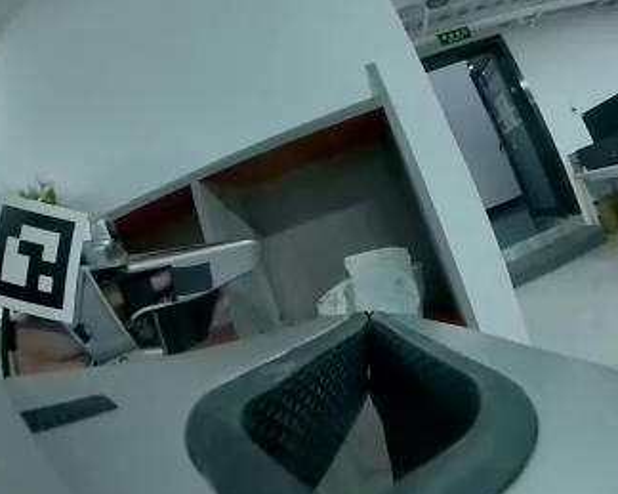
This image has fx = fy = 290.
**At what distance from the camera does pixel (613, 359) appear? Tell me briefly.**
The depth at pixel (613, 359) is 103.8cm.

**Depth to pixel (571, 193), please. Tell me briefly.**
In camera coordinates, pixel (571, 193) has a depth of 236.3cm.

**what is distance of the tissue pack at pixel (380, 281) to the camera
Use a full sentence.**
The tissue pack at pixel (380, 281) is at a depth of 35.1cm.

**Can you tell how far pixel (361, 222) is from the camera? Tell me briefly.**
By my estimate, pixel (361, 222) is 43.5cm from the camera.

